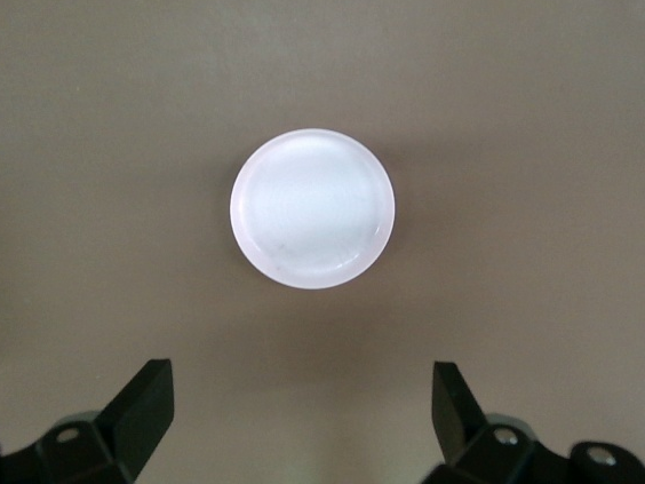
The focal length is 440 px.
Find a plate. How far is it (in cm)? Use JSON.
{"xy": [312, 200], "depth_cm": 51.5}
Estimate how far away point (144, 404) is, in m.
0.13
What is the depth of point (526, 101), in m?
0.50
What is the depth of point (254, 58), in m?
0.47
